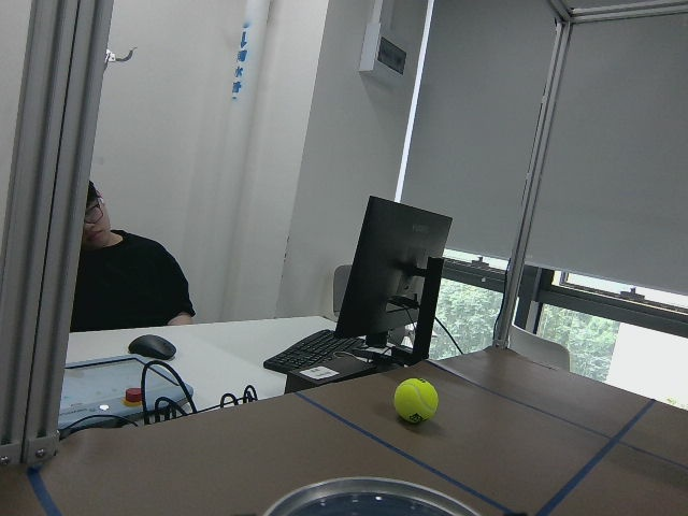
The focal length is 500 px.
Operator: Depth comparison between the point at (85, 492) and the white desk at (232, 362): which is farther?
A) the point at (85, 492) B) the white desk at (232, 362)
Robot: B
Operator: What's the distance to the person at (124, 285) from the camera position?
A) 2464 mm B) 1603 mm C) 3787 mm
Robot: B
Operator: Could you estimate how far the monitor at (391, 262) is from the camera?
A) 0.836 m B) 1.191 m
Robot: B
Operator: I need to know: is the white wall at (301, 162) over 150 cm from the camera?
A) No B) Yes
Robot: B
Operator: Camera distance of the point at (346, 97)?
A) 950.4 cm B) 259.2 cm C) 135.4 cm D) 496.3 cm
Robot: B
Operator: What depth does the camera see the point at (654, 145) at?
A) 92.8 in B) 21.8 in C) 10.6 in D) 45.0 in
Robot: A
